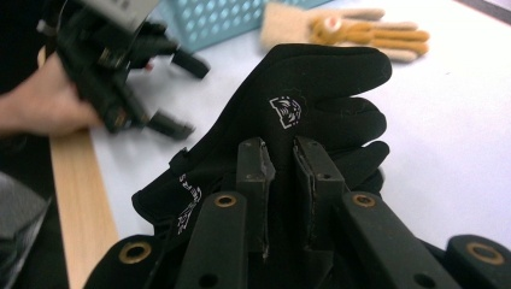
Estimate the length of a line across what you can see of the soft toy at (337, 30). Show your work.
True size ≈ 19.6 cm
Endpoints: (262, 23), (427, 39)
Size in pixels = √((427 − 262)² + (39 − 23)²) = 166 px
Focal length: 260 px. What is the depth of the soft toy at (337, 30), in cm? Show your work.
Distance from the camera = focal length × true size / size in pixels = 260 × 19.6 / 166 = 30.7 cm
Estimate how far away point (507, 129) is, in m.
0.25
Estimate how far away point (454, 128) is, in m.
0.25
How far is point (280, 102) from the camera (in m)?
0.11
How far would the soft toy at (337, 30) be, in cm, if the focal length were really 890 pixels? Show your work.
Distance from the camera = focal length × true size / size in pixels = 890 × 19.6 / 166 = 105.1 cm
